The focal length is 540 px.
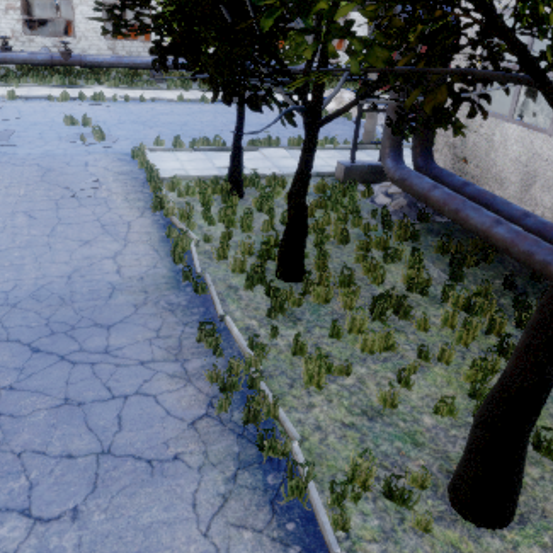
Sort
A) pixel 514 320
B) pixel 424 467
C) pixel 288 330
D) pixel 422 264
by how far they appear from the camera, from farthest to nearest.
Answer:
pixel 422 264, pixel 514 320, pixel 288 330, pixel 424 467

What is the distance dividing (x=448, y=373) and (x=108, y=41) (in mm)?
31425

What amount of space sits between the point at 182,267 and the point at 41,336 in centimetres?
288

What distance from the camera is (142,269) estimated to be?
1066 cm

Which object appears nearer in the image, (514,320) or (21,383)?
(21,383)

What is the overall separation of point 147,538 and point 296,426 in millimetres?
2360

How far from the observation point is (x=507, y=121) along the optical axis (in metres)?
13.3

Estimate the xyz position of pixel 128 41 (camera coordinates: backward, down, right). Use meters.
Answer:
(-32.77, -14.57, -9.18)

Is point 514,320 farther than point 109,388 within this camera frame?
Yes

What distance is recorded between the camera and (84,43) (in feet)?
105

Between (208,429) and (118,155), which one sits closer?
(208,429)

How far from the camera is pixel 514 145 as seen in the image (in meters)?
13.1

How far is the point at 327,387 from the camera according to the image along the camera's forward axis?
316 inches

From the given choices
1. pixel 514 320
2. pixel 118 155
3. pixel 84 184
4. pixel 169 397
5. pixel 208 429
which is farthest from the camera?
pixel 118 155

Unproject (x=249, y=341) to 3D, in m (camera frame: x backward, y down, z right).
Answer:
(-8.37, 0.97, -0.43)

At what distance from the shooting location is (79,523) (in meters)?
5.72

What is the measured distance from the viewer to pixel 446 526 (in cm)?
612

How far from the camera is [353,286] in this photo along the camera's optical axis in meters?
10.8

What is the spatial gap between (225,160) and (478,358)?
11.6 metres

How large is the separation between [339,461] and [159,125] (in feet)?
58.3

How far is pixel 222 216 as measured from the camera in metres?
12.9

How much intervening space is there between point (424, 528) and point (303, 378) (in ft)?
8.15

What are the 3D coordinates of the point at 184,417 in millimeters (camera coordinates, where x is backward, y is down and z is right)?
(-7199, 1828, -1212)
